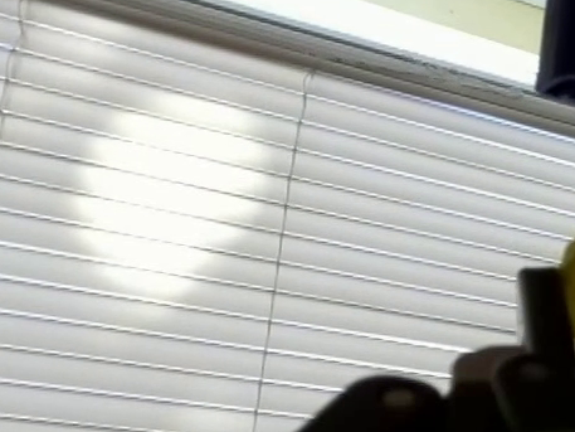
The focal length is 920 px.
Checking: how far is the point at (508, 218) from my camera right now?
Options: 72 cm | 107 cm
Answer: 72 cm
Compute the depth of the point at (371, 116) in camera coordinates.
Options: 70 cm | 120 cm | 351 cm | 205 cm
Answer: 70 cm
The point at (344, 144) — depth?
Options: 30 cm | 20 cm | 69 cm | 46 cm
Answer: 69 cm
